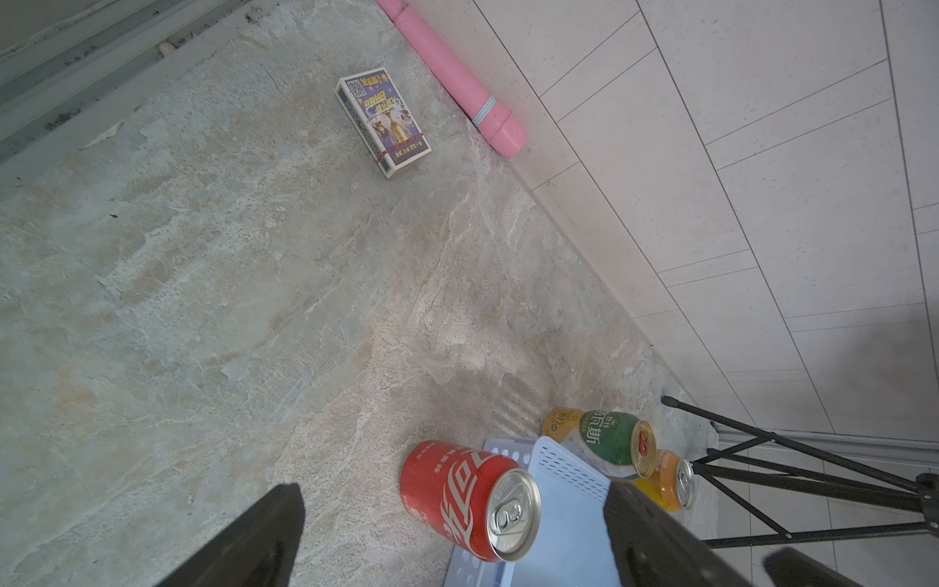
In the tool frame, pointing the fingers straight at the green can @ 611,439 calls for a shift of 16 cm right and 18 cm down.
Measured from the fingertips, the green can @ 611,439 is 30 cm away.
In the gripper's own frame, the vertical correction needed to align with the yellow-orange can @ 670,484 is 25 cm down.
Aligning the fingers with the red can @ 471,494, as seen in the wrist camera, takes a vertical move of 11 cm down.
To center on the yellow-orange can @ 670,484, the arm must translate right.
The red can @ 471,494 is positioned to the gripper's right.
